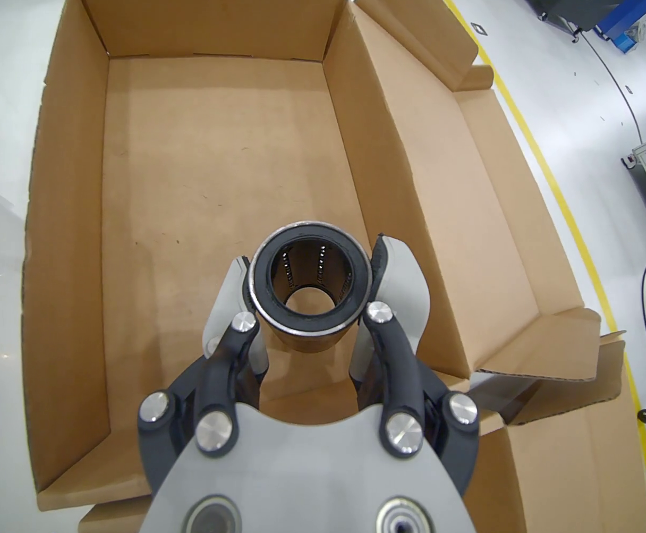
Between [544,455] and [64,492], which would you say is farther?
[544,455]

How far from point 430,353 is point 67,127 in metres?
0.279

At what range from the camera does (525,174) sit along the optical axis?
1.020 feet

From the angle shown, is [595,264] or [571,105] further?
[571,105]

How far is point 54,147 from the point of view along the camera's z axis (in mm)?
133

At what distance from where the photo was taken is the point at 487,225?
233 millimetres

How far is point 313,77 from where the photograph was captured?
9.89 inches

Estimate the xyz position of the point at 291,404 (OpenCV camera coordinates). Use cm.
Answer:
(-2.1, 9.0, 16.7)

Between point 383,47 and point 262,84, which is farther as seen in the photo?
point 262,84

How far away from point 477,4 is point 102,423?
291.8cm

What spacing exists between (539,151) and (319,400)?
6.256ft

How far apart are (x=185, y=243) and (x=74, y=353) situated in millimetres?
92

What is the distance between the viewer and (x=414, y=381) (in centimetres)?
7.0

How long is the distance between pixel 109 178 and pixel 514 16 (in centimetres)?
319.0

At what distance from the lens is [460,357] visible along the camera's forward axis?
150 mm

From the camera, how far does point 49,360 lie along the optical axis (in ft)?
0.366

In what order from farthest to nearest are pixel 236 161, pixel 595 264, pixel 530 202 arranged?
pixel 595 264, pixel 530 202, pixel 236 161

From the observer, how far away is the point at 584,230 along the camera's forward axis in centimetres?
133.2

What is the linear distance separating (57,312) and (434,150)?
0.883ft

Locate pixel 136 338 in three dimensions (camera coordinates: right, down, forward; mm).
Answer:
(-126, 48, 167)

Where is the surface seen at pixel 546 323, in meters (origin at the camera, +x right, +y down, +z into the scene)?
(0.215, 0.056, 0.236)

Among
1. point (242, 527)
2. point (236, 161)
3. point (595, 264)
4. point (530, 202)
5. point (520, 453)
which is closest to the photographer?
point (242, 527)

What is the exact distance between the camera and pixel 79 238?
0.149 metres
